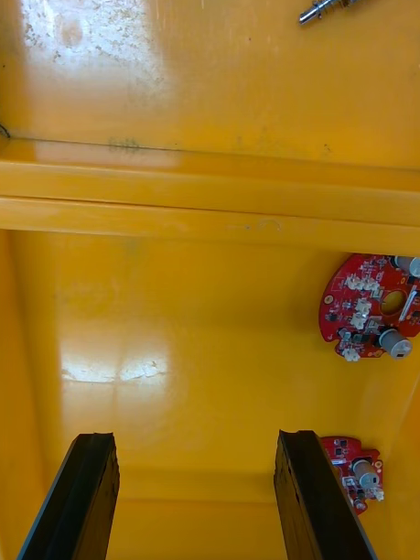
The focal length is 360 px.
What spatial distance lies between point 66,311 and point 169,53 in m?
0.176

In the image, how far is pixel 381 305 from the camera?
24.6 centimetres

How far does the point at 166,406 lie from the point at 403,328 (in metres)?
0.187

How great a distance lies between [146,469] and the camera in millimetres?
317

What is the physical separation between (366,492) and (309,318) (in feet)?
0.588

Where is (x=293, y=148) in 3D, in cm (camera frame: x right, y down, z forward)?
(4.9, -7.8, 21.3)

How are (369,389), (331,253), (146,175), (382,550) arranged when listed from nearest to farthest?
(146,175) < (331,253) < (369,389) < (382,550)

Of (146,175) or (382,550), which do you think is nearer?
(146,175)

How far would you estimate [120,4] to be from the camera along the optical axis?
181mm

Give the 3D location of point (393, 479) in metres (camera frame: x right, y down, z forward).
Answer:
(0.158, 0.171, 0.313)

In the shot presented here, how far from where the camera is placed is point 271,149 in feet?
0.698

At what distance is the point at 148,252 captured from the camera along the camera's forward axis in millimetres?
235

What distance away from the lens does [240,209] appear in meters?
0.161

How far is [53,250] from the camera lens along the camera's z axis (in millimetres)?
232

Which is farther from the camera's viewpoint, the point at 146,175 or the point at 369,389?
the point at 369,389

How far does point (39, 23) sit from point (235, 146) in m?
0.123

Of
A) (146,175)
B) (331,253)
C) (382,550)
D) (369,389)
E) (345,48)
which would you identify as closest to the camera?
(146,175)

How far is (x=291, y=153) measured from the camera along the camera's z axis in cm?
21.4

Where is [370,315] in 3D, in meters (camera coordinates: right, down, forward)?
(0.109, 0.024, 0.247)

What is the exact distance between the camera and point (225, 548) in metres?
0.309

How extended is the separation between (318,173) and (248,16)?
3.56 inches

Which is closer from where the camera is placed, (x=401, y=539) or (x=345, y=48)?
(x=345, y=48)

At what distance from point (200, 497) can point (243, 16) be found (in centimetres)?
37.0
